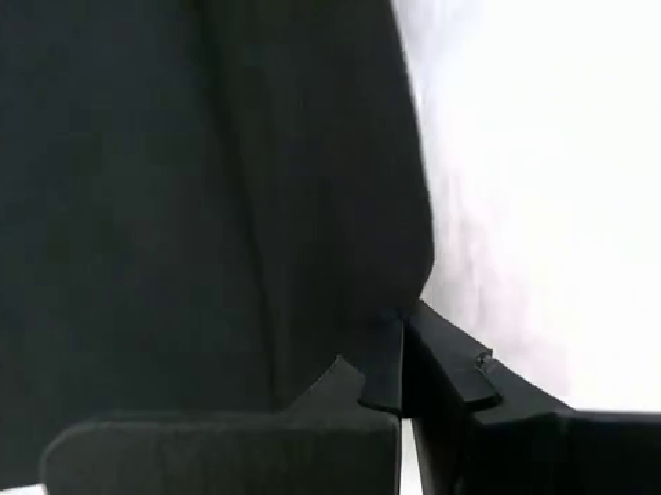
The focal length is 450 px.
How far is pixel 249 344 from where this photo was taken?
138mm

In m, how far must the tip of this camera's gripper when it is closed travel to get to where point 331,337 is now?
0.026

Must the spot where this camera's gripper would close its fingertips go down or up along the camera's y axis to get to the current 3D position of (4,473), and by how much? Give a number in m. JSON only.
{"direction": "down", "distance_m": 0.050}

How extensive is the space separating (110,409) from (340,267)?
0.271 ft

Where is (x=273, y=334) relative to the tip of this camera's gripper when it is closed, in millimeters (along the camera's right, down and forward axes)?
(-34, 6, 27)

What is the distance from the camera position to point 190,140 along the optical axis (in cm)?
14.2

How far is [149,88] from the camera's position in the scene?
14.2 cm

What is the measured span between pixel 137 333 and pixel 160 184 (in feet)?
0.153

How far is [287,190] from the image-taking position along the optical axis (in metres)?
0.130

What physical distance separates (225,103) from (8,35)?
0.239ft

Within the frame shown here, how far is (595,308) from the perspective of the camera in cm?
13.2

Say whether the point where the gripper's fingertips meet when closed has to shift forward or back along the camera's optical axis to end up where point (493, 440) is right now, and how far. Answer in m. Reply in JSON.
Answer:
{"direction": "back", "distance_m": 0.059}

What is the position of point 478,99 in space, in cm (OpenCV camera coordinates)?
(4.9, -4.9, 14.3)

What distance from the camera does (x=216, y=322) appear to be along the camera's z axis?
0.139 metres

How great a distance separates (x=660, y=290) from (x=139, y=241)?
0.163 metres

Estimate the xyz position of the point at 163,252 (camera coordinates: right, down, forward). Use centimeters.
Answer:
(-5.2, 0.2, 14.2)

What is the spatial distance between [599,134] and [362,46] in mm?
83

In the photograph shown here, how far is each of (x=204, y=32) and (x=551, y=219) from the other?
0.121m

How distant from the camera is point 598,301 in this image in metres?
0.132

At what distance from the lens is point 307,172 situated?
12.8 cm

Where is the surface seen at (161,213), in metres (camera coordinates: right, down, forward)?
(-0.052, -0.010, 0.142)

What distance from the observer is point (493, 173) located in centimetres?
13.9
